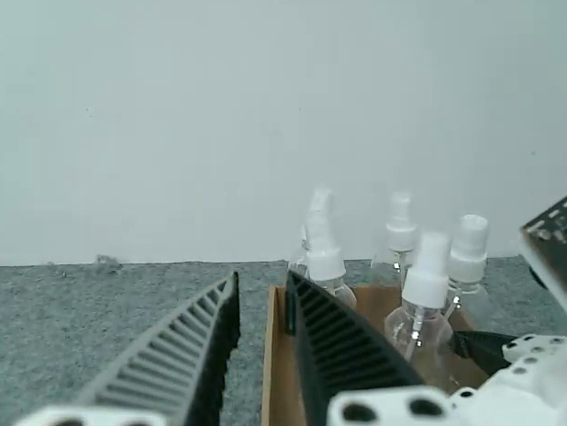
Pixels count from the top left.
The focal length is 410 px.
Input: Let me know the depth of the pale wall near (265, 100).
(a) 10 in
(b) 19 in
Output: b
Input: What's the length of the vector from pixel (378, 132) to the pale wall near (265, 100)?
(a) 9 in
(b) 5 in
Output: b
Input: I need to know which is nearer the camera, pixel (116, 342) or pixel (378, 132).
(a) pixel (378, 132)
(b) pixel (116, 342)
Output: b
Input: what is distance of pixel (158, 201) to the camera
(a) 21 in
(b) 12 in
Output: a
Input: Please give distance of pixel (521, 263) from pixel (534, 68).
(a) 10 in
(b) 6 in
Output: a
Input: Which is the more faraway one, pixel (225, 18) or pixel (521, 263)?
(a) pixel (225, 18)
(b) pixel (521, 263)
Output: b
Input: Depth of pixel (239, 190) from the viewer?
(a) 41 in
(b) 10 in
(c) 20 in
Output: c
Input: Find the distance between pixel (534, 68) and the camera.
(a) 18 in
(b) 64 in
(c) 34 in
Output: a
